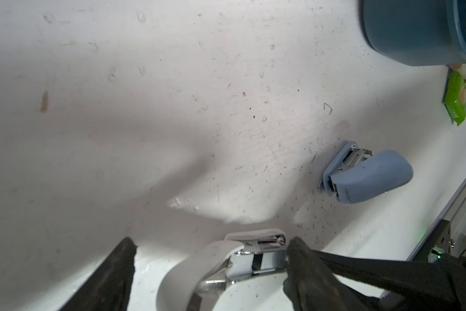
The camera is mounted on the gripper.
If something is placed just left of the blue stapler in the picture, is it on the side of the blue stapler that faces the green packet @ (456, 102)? no
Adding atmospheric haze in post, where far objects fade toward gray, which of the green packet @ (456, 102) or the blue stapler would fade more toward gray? the green packet
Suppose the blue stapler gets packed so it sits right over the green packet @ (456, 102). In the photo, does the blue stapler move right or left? right
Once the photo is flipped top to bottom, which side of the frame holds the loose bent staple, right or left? right
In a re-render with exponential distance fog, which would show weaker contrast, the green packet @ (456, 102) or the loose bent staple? the green packet
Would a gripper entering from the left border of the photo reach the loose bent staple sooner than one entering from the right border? no
